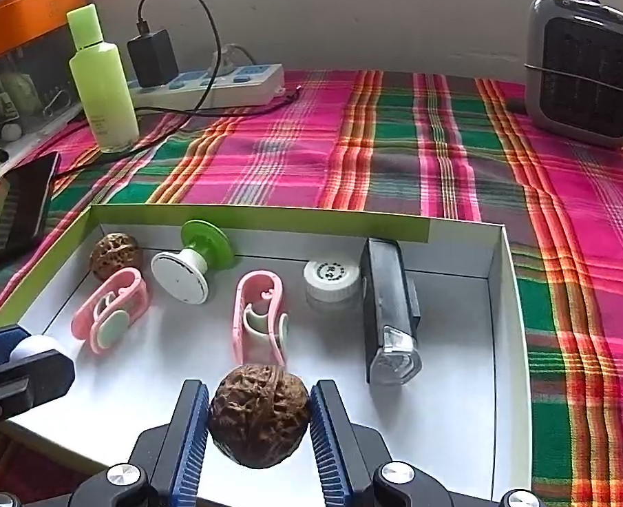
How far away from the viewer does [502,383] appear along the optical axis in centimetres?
15.8

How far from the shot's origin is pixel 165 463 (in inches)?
3.04

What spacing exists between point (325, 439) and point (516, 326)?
9.8cm

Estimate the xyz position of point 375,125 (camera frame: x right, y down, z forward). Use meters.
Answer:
(0.060, -0.116, 0.369)

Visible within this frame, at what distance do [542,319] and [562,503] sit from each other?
94mm

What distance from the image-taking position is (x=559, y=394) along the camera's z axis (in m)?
0.16

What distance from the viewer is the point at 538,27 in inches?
11.69

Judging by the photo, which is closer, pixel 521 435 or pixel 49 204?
pixel 521 435

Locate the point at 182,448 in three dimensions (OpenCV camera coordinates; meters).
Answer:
(-0.028, 0.043, 0.083)

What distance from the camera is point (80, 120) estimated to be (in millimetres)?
506

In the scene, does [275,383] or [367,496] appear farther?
[275,383]

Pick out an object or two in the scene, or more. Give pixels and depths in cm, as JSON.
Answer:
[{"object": "walnut", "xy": [259, 425], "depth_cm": 10.5}]

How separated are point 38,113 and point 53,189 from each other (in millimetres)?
290

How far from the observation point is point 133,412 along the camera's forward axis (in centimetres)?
16.8

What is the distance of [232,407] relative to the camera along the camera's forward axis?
0.11 m

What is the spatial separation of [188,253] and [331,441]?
0.14 metres

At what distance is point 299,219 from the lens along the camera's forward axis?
21.5 cm

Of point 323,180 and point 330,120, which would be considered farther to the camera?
point 330,120
